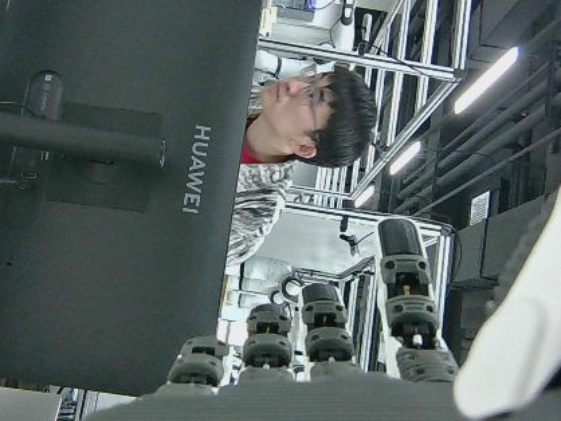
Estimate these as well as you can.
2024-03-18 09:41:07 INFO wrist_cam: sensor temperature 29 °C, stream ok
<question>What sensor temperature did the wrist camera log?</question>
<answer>The wrist camera logged a sensor temperature of 29 °C.</answer>
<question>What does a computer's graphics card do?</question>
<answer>It processes and renders the images that are shown on the screen.</answer>
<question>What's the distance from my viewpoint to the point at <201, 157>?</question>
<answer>73.3 centimetres</answer>
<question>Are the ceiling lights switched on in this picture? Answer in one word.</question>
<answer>Yes</answer>
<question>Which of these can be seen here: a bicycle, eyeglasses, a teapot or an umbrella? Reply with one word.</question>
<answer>Eyeglasses</answer>
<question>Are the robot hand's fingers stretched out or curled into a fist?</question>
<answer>Stretched out</answer>
